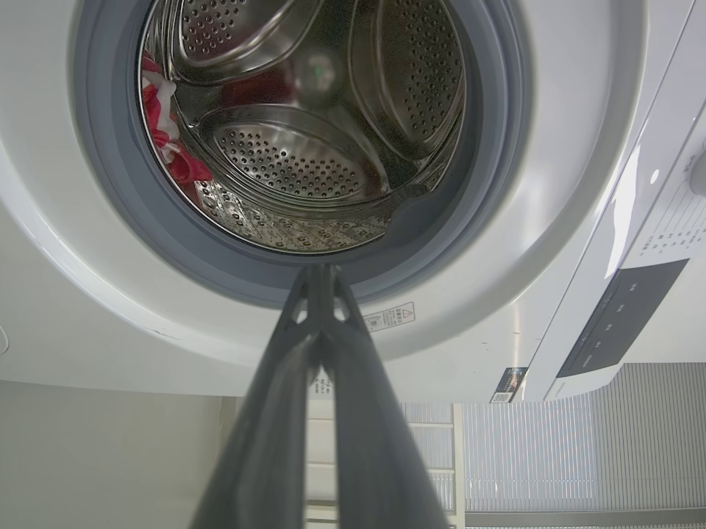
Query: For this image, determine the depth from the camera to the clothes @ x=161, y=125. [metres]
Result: 0.428 metres.
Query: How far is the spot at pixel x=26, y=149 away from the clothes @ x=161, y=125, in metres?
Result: 0.179 metres.
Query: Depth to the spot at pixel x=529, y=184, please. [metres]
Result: 0.304 metres.
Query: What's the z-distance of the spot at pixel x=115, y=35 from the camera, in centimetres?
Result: 23.2 centimetres.
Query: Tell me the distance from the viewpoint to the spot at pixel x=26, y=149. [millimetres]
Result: 270 millimetres.
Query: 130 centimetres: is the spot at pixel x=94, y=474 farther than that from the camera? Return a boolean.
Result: False
